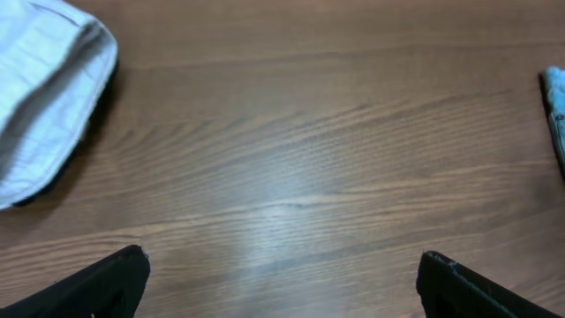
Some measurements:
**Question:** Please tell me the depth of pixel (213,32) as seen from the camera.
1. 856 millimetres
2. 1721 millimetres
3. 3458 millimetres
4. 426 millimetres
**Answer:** 4.

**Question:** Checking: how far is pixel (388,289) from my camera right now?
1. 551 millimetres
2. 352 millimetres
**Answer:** 2.

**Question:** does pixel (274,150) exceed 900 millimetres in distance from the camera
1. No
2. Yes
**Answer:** 1.

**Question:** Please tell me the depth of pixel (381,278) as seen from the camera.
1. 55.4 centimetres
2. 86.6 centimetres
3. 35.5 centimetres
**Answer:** 3.

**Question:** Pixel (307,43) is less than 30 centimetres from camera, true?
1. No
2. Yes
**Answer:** 1.

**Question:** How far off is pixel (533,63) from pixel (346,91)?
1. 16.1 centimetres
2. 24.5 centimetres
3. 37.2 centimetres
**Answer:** 3.

